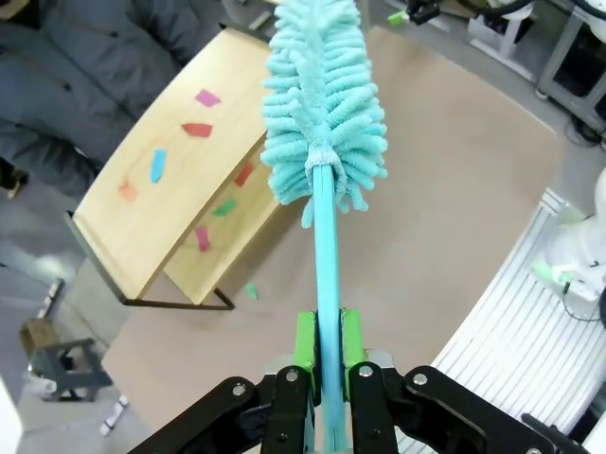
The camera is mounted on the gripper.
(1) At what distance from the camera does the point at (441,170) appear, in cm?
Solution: It's 70.3 centimeters away.
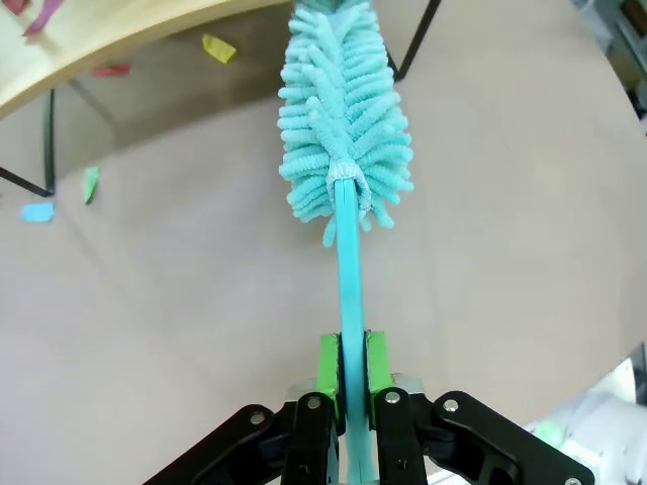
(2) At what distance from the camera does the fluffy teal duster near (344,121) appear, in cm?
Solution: It's 16.2 centimeters away.
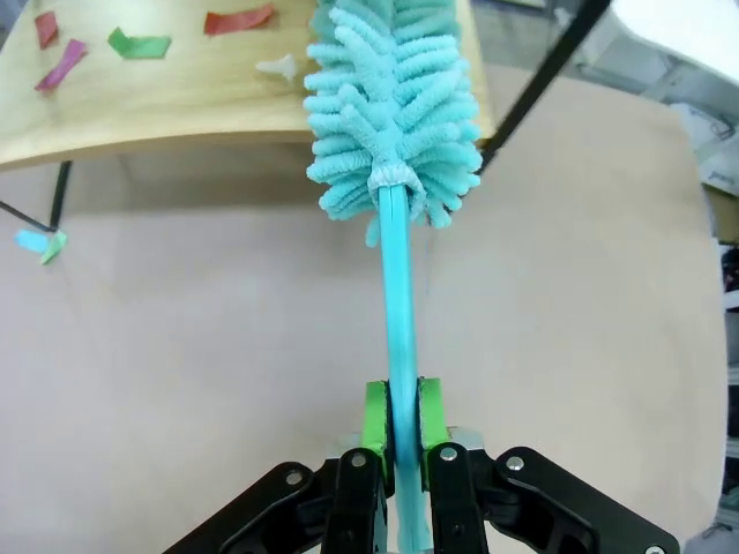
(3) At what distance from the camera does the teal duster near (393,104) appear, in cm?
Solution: It's 15.1 centimeters away.
